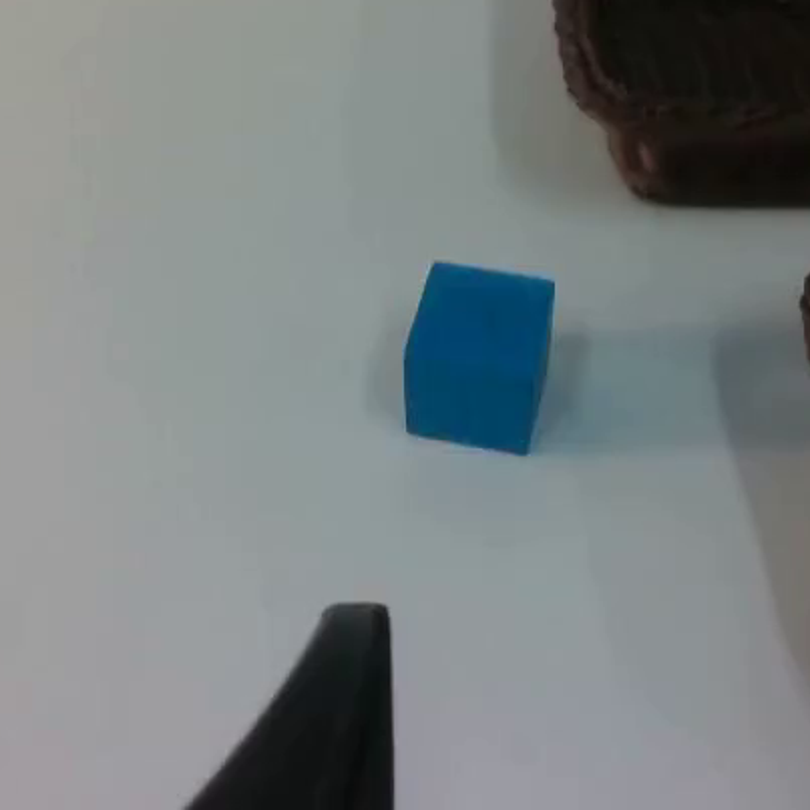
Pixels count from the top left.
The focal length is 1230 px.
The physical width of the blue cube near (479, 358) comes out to 5.1 cm.
